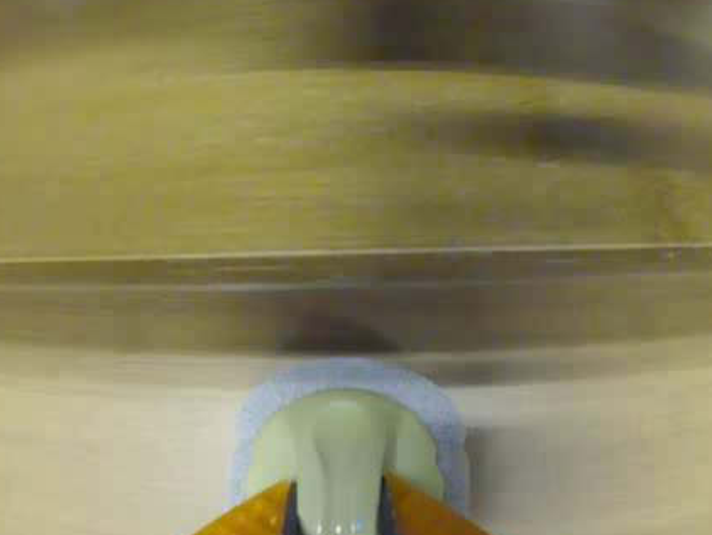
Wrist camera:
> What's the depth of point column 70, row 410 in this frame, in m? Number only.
0.178
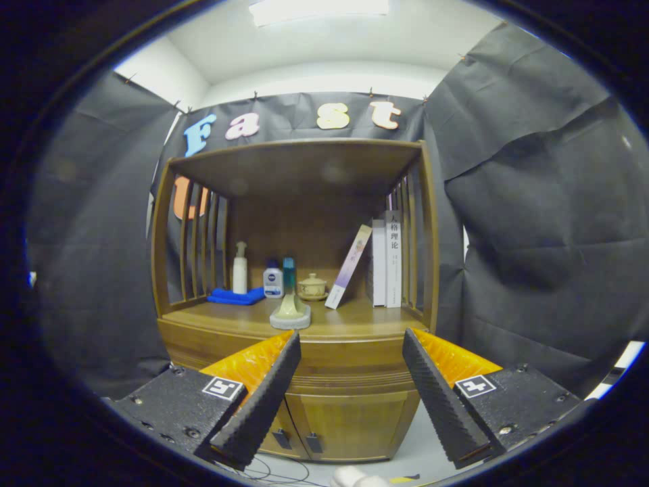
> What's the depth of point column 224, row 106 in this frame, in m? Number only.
1.154
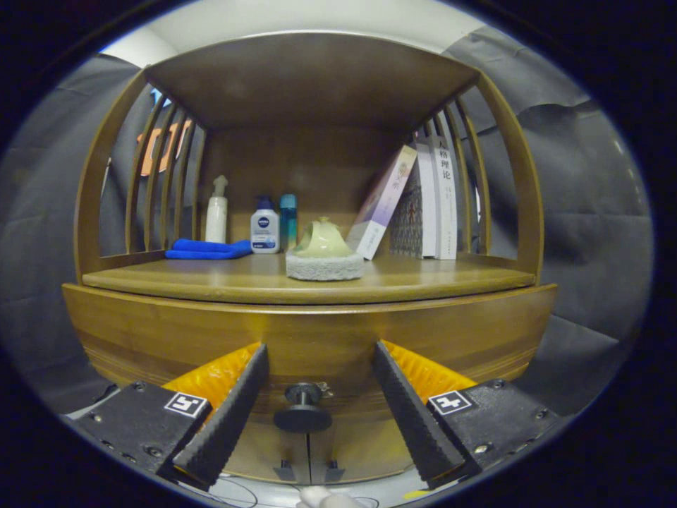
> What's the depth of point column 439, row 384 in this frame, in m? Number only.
0.086
